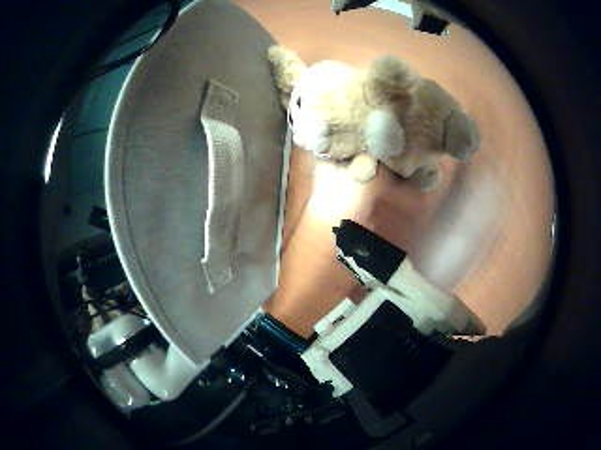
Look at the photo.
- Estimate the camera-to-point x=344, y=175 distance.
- approx. 0.140 m
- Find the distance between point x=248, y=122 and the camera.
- approx. 0.093 m
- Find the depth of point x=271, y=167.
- approx. 0.138 m
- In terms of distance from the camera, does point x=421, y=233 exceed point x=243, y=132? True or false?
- true
